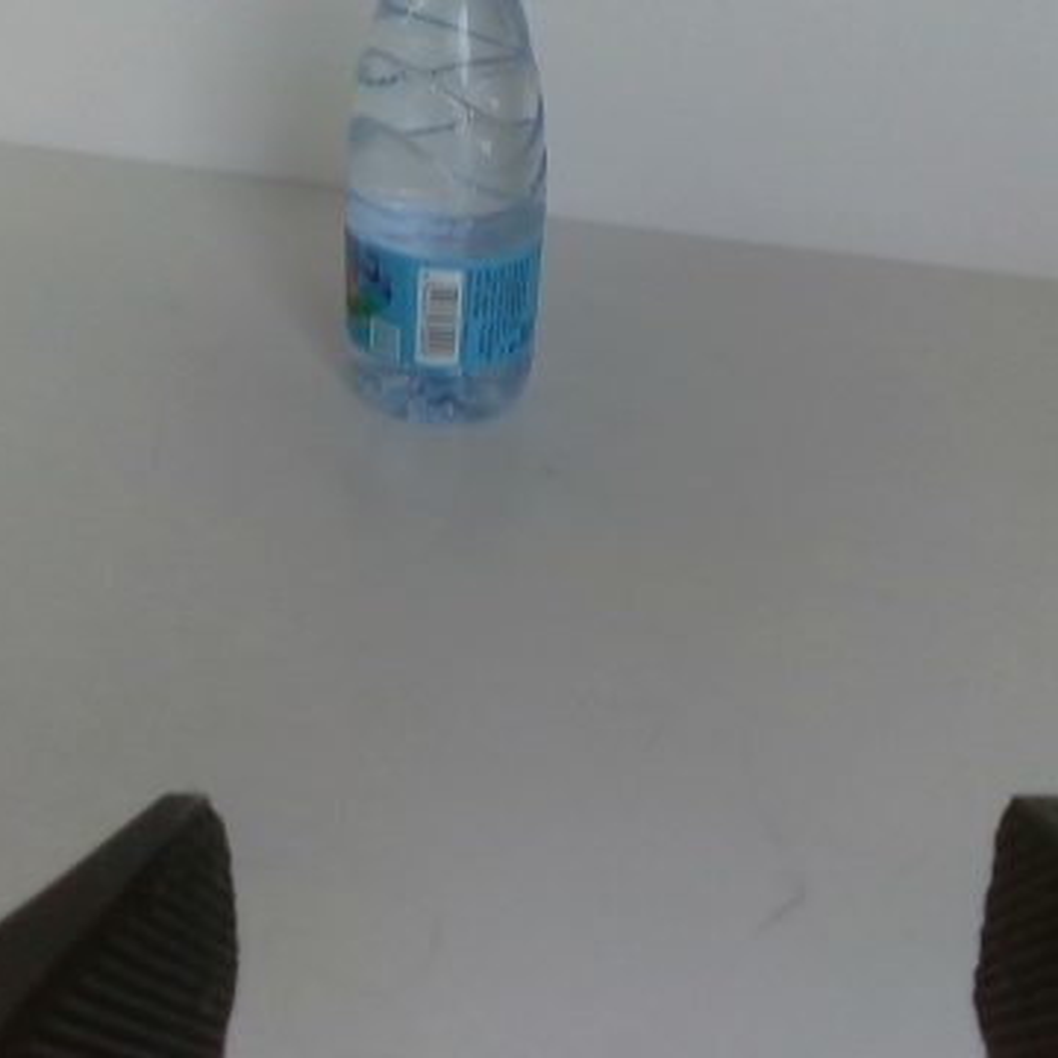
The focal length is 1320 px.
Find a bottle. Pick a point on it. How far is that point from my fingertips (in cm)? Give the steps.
Where the fingertips would meet: at (609, 894), depth ≈ 11.9 cm
Bottle: at (445, 248), depth ≈ 40.7 cm
Forward = object depth - fingertip depth = 40.7 - 11.9 = 28.8 cm
Right of the fingertips ≈ -3.3 cm
Down from the fingertips ≈ -12.0 cm
Total distance = √(forward² + right² + down²) = √(28.8² + (-3.3)² + (-12.0)²) = 31.4 cm
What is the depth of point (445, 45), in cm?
39.1
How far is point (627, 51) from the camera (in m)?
0.568
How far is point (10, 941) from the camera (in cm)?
8.9
